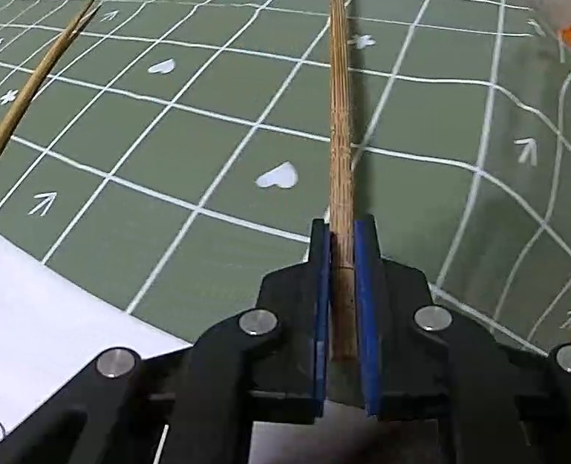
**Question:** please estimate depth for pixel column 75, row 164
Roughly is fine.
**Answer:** ~20 centimetres.

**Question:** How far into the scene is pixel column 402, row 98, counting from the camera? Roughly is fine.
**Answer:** ~19 centimetres.

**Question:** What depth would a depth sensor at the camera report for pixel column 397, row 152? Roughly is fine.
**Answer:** ~18 centimetres.

